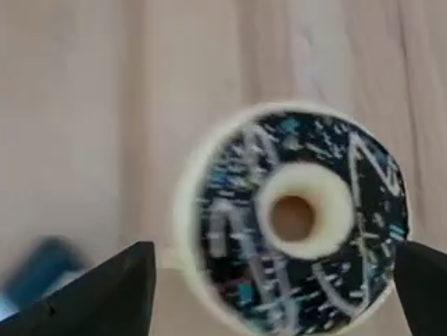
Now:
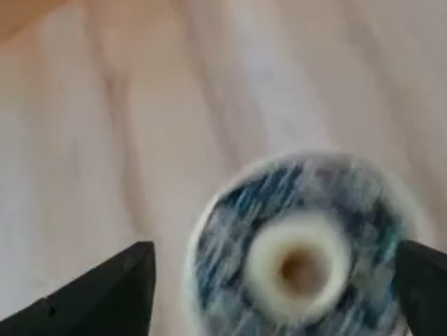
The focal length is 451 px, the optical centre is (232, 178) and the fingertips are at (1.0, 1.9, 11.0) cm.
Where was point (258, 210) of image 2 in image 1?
[285, 146]
